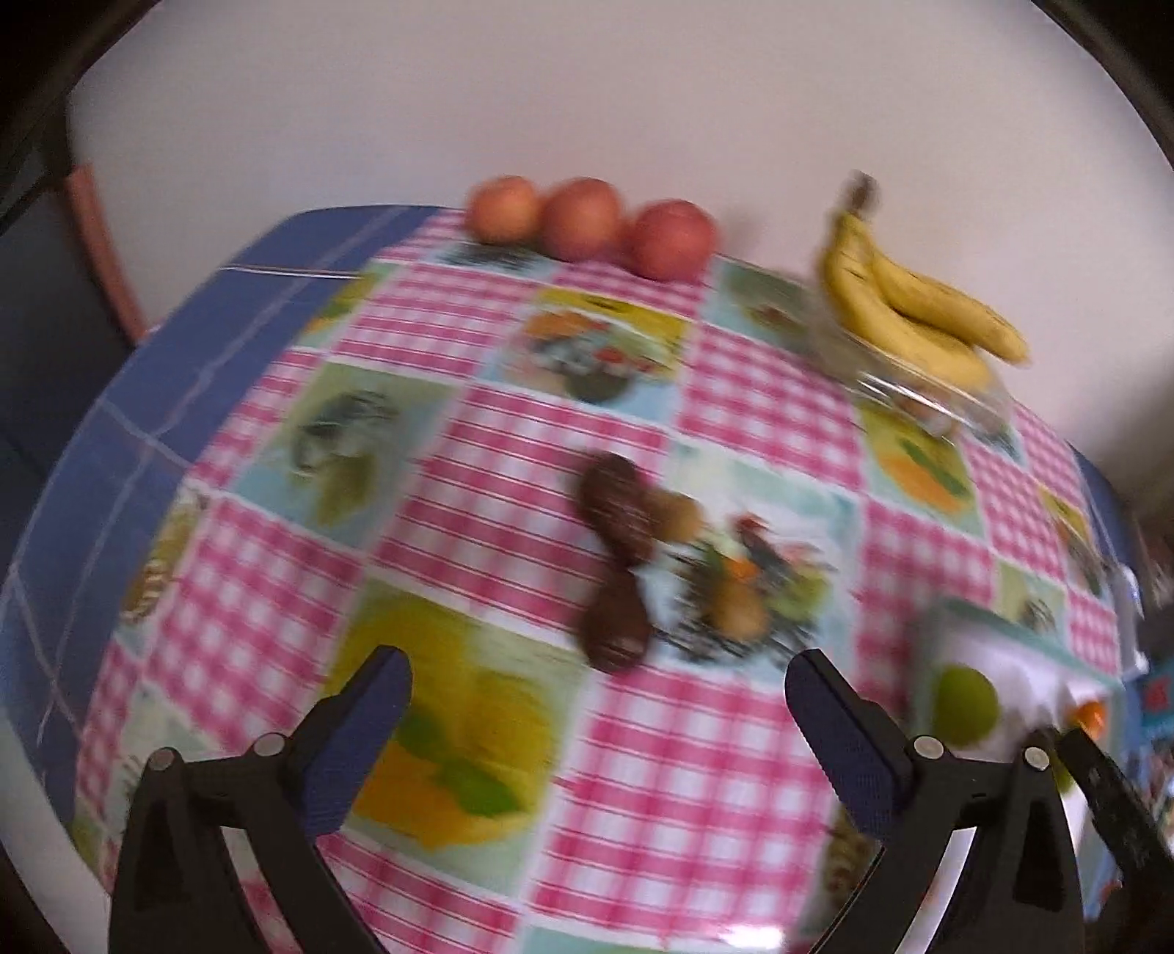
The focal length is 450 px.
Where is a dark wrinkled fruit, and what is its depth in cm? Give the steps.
Pixel: (613, 630)
Opposite edges: (599, 586), (627, 668)
Size in the image = sqrt((627 - 599)^2 + (668 - 586)^2) = 87 px
Physical size ≈ 3.5 cm
Distance = focal length * physical size / size in the image = 450 * 3.5 / 87 = 18.1 cm
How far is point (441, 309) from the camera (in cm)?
29.2
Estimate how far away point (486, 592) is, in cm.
20.0
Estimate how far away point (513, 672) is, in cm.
18.4
